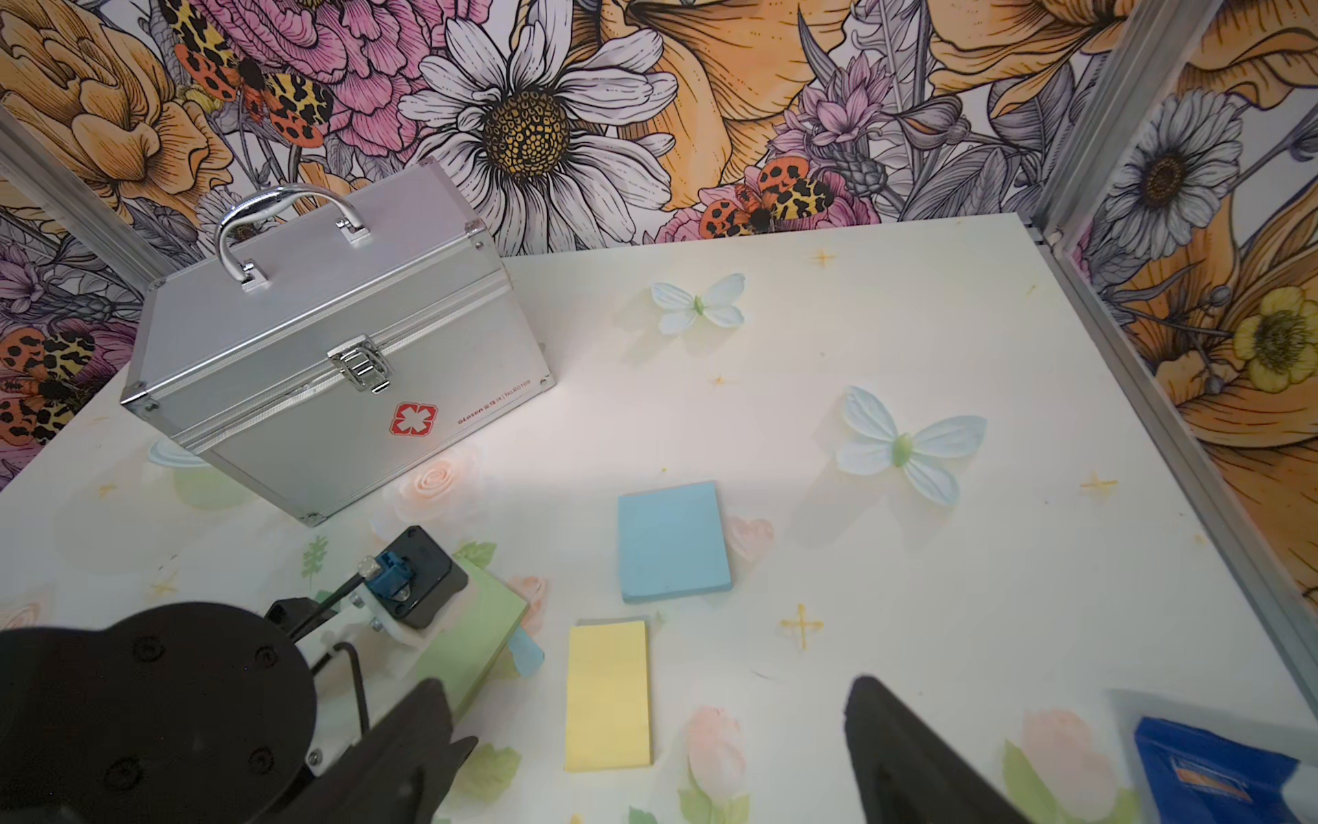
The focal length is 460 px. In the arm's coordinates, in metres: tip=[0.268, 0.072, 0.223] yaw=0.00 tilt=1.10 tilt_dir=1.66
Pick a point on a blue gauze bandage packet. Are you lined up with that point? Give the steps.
Blue gauze bandage packet: pixel (1187, 759)
Where the gripper would land if lowered vertically: (713, 760)
Error right in the picture ≈ 0.238 m
Error up in the picture ≈ 0.000 m
Picture right, in the arm's axes = (cos(yaw), sin(yaw)) = (cos(0.00), sin(0.00)) = (1.000, 0.000)
Picture up, in the arm's axes = (-sin(yaw), cos(yaw)) = (0.000, 1.000)
Move = error right × picture right + error up × picture up = 0.238 × (1.000, 0.000) + 0.000 × (0.000, 1.000) = (0.238, 0.000) m
Target = tip + move = (0.268, 0.072) + (0.238, 0.000) = (0.506, 0.072) m
Length of the move = √(0.238² + 0.000²) = 0.238 m
Lined up (within 0.02 m)? 0.238 ≥ 0.02, so no
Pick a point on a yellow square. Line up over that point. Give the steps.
Yellow square: pixel (606, 647)
Where the gripper would land if lowered vertically: (713, 760)
Error right in the picture ≈ -0.067 m
Error up in the picture ≈ 0.058 m
Picture right, in the arm's axes = (cos(yaw), sin(yaw)) = (cos(0.00), sin(0.00)) = (1.000, 0.000)
Picture up, in the arm's axes = (-sin(yaw), cos(yaw)) = (0.000, 1.000)
Move = error right × picture right + error up × picture up = -0.067 × (1.000, 0.000) + 0.058 × (0.000, 1.000) = (-0.067, 0.058) m
Target = tip + move = (0.268, 0.072) + (-0.067, 0.058) = (0.201, 0.130) m
Length of the move = √((-0.067)² + 0.058²) = 0.089 m
Lined up before moving (within 0.02 m)? 0.089 ≥ 0.02, so no
